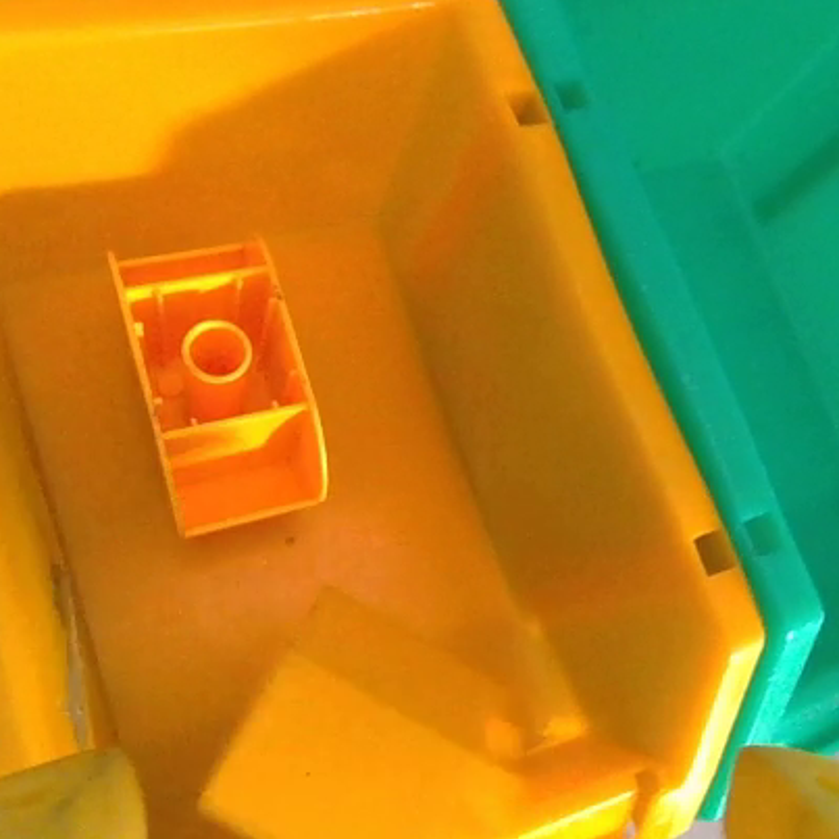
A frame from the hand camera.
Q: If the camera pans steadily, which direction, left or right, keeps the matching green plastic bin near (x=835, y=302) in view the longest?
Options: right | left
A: right
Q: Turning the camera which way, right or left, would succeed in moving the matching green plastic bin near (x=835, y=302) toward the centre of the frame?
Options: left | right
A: right
